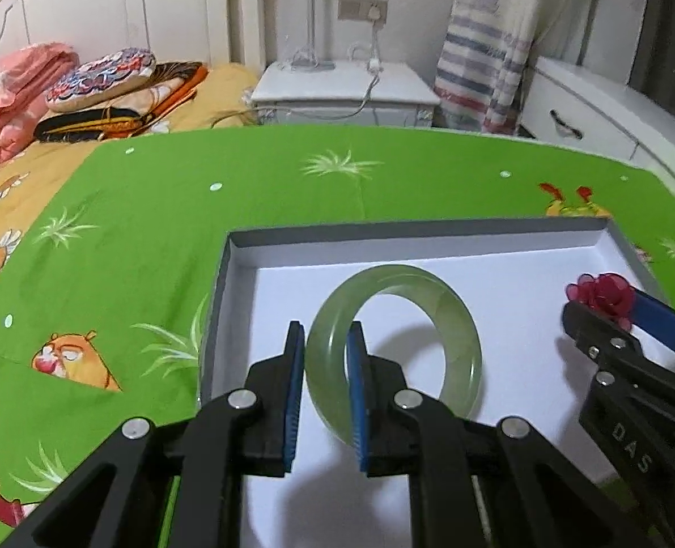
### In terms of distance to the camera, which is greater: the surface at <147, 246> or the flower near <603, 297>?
The surface at <147, 246>

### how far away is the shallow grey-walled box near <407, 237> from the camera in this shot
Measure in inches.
8.4 inches

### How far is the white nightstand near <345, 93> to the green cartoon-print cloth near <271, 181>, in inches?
27.9 inches

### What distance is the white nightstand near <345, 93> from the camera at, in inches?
33.8 inches

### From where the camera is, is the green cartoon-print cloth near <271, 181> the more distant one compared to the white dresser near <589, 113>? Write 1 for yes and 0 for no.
0

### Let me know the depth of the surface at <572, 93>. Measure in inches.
21.5 inches

